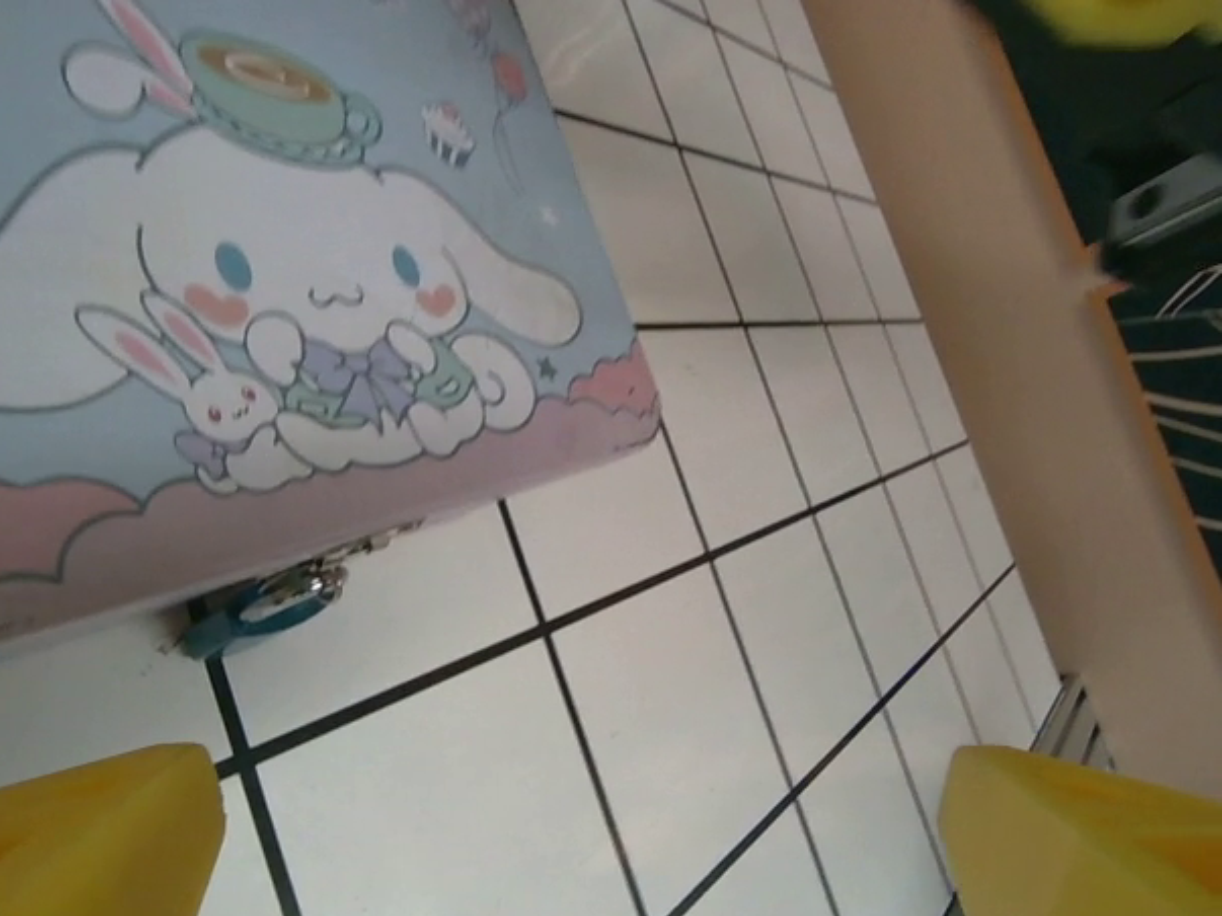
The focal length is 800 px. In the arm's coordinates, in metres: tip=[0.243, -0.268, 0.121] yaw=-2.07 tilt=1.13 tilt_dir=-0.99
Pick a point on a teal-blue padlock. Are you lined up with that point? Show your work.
Teal-blue padlock: at (262, 602)
Going straight down, the gripper lands at: (195, 823)
Gap right in the picture ~ -0.009 m, after correcting for the viewing angle (in raw pixels, the point is right of the landing spot)
Gap up in the picture ~ 0.039 m
Picture right, in the arm's axes = (cos(yaw), sin(yaw)) = (cos(-2.07), sin(-2.07)) = (-0.479, -0.878)
Picture up, in the arm's axes = (-sin(yaw), cos(yaw)) = (0.878, -0.479)
Move = gap right * picture right + gap up * picture up = -0.009 * (-0.479, -0.878) + 0.039 * (0.878, -0.479) = (0.039, -0.011) m
New position = tip + move = (0.243, -0.268) + (0.039, -0.011) = (0.282, -0.279) m
Distance to move = sqrt(0.039**2 + (-0.011)**2) = 0.041 m
Lined up (within 0.02 m)? 0.041 >= 0.02, so no
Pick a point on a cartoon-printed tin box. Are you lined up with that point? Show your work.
Cartoon-printed tin box: at (272, 304)
Going straight down, the gripper lands at: (195, 823)
Gap right in the picture ~ -0.033 m, after correcting for the viewing angle (in raw pixels, the point is right of the landing spot)
Gap up in the picture ~ 0.073 m
Picture right, in the arm's axes = (cos(yaw), sin(yaw)) = (cos(-2.07), sin(-2.07)) = (-0.479, -0.878)
Picture up, in the arm's axes = (-sin(yaw), cos(yaw)) = (0.878, -0.479)
Move = gap right * picture right + gap up * picture up = -0.033 * (-0.479, -0.878) + 0.073 * (0.878, -0.479) = (0.080, -0.006) m
New position = tip + move = (0.243, -0.268) + (0.080, -0.006) = (0.323, -0.274) m
Distance to move = sqrt(0.080**2 + (-0.006)**2) = 0.080 m
Lined up (within 0.02 m)? 0.080 >= 0.02, so no
